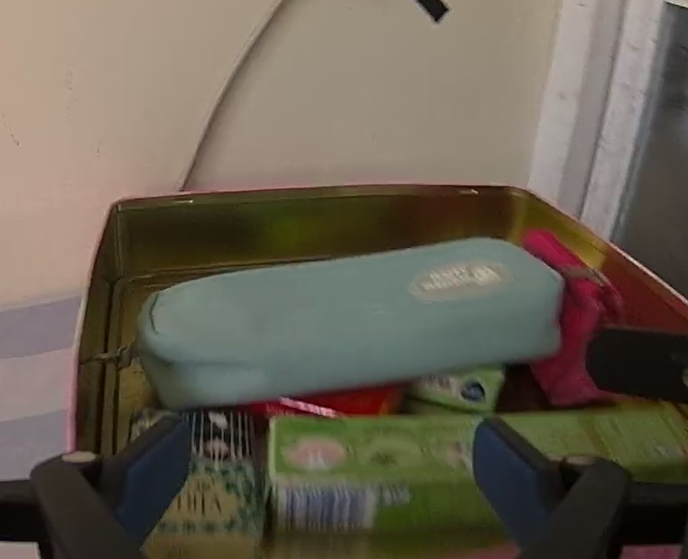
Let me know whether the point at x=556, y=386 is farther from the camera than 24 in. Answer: No.
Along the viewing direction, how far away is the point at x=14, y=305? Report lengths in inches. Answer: About 14.8 in.
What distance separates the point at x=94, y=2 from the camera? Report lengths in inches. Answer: About 12.8 in.
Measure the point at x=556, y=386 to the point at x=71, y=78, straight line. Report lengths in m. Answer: About 0.332 m.
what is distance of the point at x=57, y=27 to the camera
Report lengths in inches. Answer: About 12.6 in.
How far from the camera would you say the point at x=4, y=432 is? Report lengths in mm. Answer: About 268 mm.
